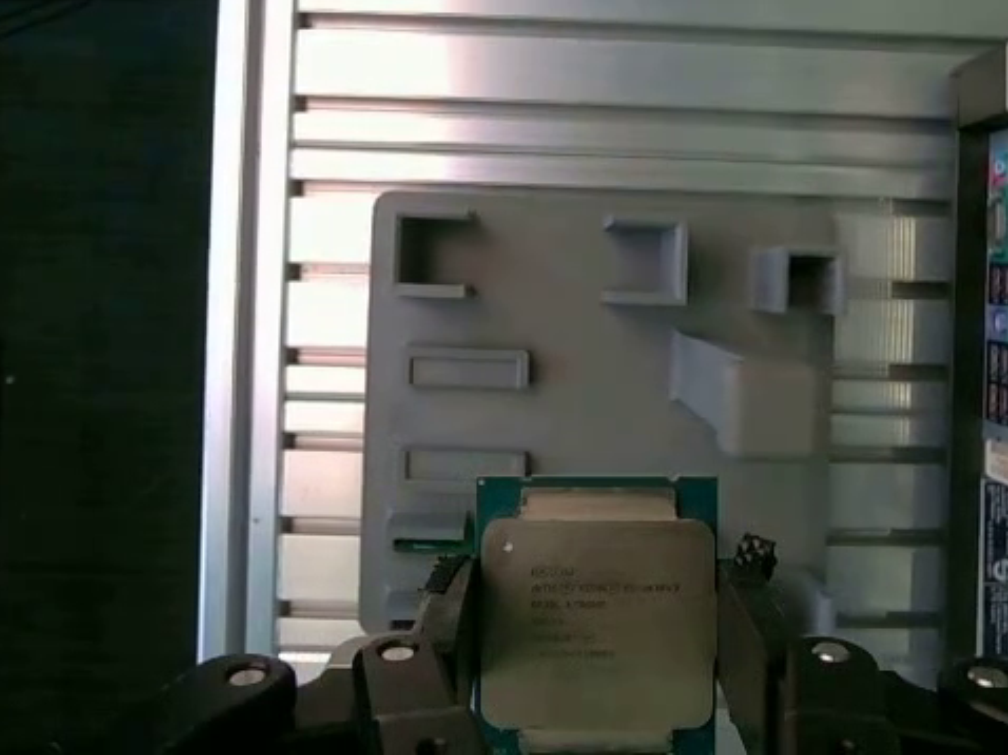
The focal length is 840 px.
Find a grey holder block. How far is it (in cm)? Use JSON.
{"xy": [789, 279], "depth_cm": 38.2}
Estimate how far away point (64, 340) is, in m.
1.209
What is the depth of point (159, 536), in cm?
120.3
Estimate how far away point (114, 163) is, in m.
1.215
